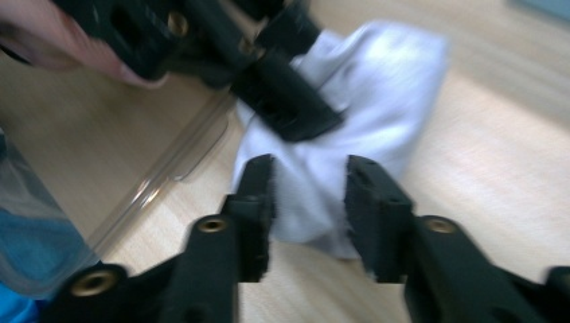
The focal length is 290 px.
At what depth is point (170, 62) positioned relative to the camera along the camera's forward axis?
0.079 meters

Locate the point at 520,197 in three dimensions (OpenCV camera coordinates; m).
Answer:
(0.099, 0.015, 0.121)

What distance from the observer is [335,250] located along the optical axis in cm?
11.3

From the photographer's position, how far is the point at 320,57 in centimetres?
11.6

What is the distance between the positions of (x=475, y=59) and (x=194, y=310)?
0.531ft

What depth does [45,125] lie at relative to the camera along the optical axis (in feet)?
0.612

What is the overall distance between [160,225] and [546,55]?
0.669ft

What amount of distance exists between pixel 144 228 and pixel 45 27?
0.098 meters

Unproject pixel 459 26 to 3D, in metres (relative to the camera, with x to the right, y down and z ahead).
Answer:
(0.090, -0.069, 0.149)

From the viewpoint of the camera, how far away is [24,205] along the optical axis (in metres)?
0.170

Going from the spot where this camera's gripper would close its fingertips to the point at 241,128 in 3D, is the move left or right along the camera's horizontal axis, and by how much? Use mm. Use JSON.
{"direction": "left", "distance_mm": 32}

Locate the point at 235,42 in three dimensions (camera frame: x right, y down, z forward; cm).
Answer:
(-1.4, -3.5, 8.5)

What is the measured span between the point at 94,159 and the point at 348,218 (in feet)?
0.507

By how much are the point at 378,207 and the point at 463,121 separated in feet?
0.306

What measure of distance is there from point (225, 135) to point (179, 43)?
0.279ft

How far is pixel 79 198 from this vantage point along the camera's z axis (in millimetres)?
164

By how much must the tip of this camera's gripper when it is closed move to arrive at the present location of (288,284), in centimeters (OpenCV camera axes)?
(-0.7, 4.8, 1.6)

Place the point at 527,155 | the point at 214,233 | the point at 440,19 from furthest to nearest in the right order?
1. the point at 440,19
2. the point at 527,155
3. the point at 214,233

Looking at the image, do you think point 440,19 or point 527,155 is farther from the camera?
point 440,19

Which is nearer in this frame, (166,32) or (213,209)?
(166,32)

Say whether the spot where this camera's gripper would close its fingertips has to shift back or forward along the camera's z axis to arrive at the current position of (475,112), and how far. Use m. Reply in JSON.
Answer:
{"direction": "forward", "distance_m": 0.022}

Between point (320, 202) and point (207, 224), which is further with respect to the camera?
point (320, 202)

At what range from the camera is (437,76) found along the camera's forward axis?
3.81 inches

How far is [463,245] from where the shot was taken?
6.0 centimetres

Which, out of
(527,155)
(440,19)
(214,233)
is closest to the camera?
(214,233)

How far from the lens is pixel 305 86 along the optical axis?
9.3 cm

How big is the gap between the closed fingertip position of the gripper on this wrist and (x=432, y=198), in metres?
0.059
